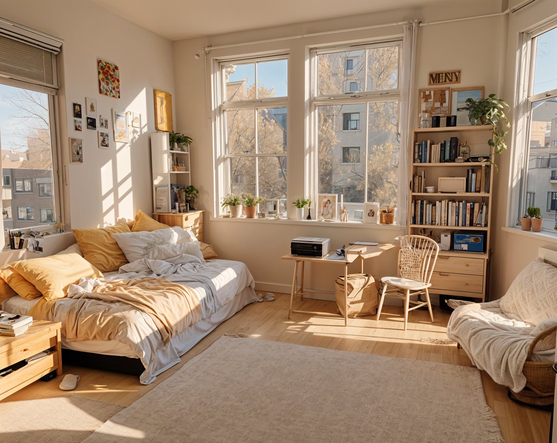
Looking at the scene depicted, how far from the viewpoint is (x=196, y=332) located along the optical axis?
11.7 feet

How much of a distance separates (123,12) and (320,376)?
4.06m

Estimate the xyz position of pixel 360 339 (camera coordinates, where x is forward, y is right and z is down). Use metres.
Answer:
(3.63, 0.72, 1.04)

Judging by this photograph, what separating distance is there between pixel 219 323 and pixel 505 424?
2.45 meters

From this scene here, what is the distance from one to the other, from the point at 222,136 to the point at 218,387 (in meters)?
3.36

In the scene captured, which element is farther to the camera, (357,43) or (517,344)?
(357,43)

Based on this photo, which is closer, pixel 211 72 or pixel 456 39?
pixel 456 39

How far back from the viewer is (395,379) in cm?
289

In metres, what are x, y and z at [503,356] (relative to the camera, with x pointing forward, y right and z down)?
(2.60, 1.41, 0.85)

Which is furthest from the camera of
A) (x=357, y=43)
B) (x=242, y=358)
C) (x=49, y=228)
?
(x=357, y=43)

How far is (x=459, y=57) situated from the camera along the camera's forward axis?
4.16m

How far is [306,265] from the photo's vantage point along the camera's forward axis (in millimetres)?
4891

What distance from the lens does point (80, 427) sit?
2.36 meters

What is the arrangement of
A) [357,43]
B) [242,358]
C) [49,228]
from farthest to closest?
[357,43]
[49,228]
[242,358]

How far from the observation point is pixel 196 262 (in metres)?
4.32

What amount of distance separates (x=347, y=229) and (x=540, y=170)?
191 centimetres

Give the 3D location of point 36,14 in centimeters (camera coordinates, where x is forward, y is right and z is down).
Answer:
(355, -206, -177)

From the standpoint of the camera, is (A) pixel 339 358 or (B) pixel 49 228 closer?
(A) pixel 339 358

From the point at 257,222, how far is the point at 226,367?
2.27 m

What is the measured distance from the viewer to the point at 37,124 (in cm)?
371

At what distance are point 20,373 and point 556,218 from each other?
4.21 metres

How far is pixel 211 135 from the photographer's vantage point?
5211mm

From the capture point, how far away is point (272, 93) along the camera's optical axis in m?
5.00
